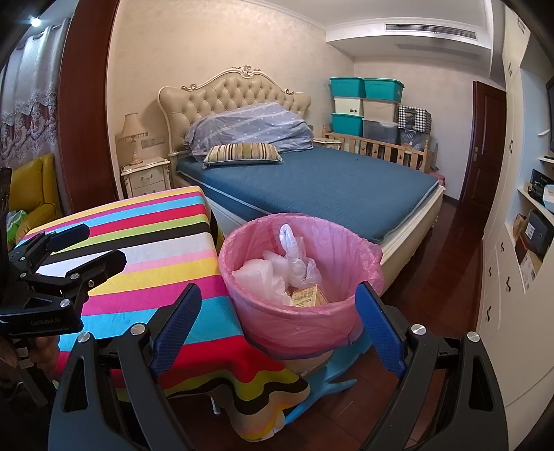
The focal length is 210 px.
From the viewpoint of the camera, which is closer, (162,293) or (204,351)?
(204,351)

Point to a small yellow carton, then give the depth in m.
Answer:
[308,295], 0.324 m

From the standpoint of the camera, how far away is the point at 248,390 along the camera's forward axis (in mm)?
208

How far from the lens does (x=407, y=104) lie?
265.0 cm

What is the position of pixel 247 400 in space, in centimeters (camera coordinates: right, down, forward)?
(-4.1, 22.4, 21.0)

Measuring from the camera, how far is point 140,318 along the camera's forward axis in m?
0.204

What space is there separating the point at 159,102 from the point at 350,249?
209.2 centimetres

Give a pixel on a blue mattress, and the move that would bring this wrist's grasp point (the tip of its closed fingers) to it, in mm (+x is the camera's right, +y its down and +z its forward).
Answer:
(332, 187), offset (262, -236, 881)

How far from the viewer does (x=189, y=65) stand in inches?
62.20

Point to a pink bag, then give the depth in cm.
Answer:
(263, 312), 21.7 cm

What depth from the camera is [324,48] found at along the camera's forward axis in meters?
2.511

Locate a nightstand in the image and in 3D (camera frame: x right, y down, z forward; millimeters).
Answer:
(147, 175), at (-1113, -448, 1521)

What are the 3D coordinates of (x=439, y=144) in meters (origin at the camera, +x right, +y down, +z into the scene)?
(2.552, -1.329, 2.481)

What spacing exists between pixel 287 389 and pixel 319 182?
959 mm

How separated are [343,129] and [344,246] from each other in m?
3.159

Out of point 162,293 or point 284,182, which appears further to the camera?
point 284,182

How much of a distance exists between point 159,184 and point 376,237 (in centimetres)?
171.9

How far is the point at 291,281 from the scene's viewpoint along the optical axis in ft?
1.219

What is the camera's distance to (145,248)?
33.3 cm

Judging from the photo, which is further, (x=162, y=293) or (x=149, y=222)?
(x=149, y=222)

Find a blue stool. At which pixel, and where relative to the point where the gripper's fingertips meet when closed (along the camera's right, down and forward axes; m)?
[332, 375], offset (0.156, 0.392, 0.375)

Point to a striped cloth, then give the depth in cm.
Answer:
(145, 243), 34.8 cm

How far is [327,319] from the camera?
0.673ft
